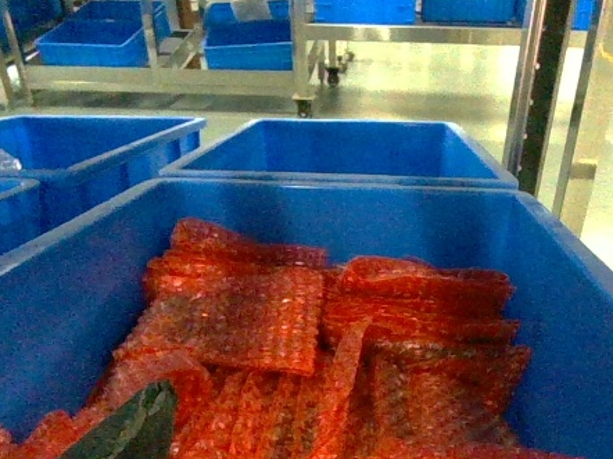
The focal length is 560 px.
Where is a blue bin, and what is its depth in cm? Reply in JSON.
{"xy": [291, 161], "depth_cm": 96.4}
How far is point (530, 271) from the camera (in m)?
0.417
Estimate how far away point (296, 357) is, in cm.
35.5
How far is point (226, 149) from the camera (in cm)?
72.5
